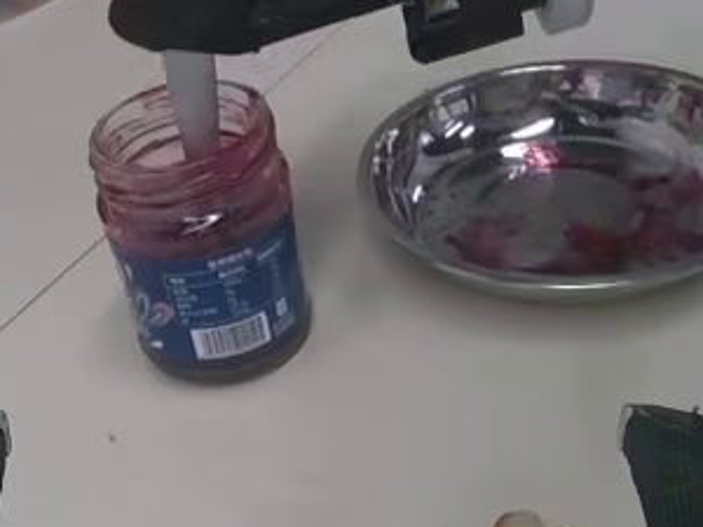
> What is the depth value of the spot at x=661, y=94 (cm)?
36.1 centimetres
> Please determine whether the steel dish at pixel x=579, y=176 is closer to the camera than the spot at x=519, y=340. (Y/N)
N
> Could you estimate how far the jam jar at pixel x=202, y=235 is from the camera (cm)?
26.1 centimetres
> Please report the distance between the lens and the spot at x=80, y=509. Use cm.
26.1 centimetres
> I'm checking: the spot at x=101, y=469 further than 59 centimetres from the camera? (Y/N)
N
